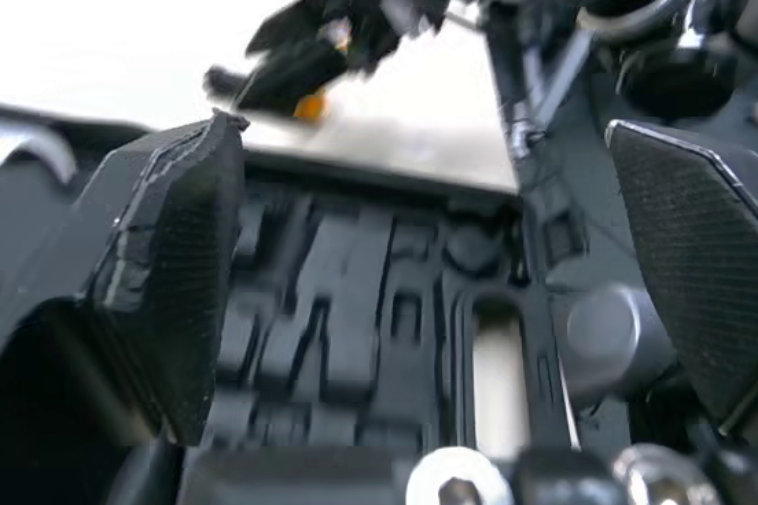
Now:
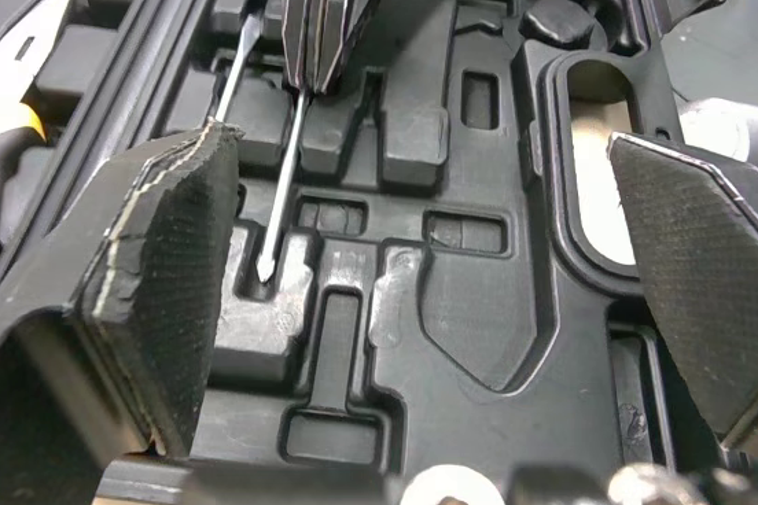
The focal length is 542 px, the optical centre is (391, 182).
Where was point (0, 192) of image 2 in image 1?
hidden
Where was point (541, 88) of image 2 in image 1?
[454, 309]
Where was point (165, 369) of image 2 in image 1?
on the gripper
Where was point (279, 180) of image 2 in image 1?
[241, 393]
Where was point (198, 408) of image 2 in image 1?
on the gripper
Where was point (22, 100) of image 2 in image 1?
hidden
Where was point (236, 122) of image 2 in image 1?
hidden
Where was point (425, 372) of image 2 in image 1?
out of view
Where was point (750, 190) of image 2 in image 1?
on the gripper
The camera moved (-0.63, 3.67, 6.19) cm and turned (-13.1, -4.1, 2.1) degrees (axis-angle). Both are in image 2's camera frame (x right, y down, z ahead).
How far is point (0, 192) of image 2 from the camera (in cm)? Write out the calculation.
In image 1: hidden, so can't triangulate
Depth ≈ 16.1 cm
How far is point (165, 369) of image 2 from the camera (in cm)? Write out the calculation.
In image 1: it moves with the camera, so can't triangulate
Depth ≈ 6.4 cm
